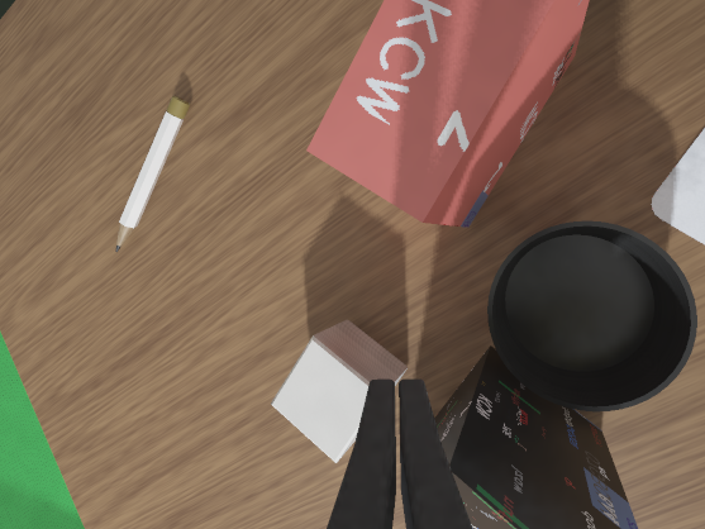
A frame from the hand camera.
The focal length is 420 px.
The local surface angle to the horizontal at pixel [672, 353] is 88 degrees.
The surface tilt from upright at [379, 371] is 0 degrees.
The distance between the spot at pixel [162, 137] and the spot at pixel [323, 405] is 19 centimeters.
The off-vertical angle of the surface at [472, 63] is 90 degrees.
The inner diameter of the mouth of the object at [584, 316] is 7 centimeters.
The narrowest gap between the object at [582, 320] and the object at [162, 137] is 21 centimeters.
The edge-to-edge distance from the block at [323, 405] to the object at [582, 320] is 5 centimeters.
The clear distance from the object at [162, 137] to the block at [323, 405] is 15 centimeters.
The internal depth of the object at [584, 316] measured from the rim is 3 centimeters.
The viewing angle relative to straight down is 24 degrees.
